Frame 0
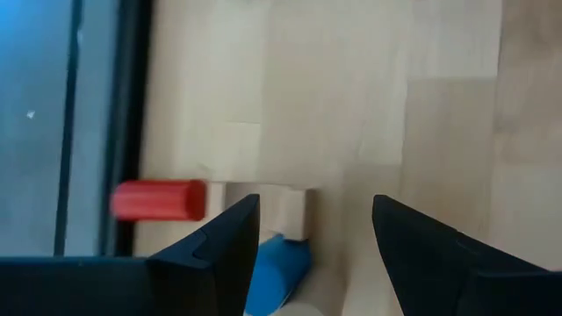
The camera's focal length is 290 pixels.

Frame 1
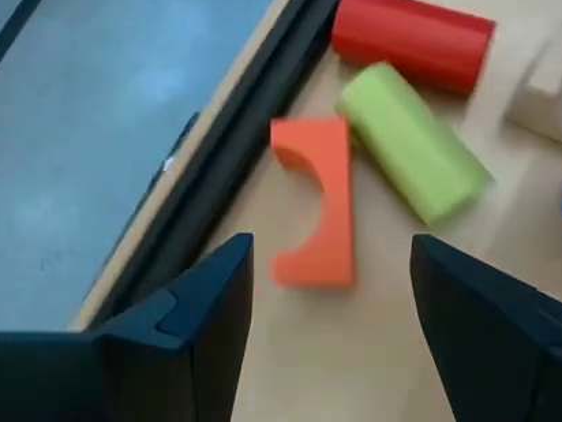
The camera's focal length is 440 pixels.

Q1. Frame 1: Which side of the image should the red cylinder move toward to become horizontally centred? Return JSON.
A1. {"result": "left"}

